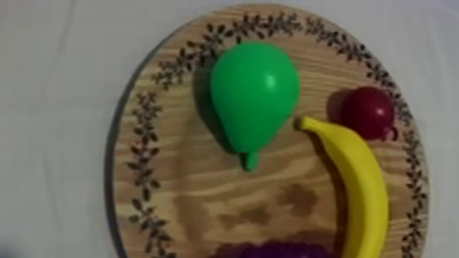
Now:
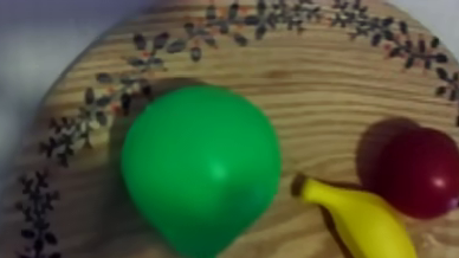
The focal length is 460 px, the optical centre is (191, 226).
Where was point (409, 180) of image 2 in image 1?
[363, 111]
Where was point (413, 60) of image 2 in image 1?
[351, 56]
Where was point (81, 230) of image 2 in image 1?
[172, 134]
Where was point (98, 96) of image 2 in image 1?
[187, 53]
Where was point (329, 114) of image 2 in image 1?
[309, 83]
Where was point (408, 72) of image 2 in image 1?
[349, 63]
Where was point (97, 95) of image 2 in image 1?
[187, 52]
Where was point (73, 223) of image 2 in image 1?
[168, 129]
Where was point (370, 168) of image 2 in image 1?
[335, 117]
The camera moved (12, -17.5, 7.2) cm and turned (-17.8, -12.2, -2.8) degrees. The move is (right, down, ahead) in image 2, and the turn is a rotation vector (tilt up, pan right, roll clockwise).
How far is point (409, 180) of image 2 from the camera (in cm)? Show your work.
In image 1: (363, 111)
Lens distortion: too large to triangulate
Depth ≈ 21.9 cm
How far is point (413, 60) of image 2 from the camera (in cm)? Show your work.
In image 1: (351, 56)
Lens distortion: too large to triangulate
Depth ≈ 22.9 cm
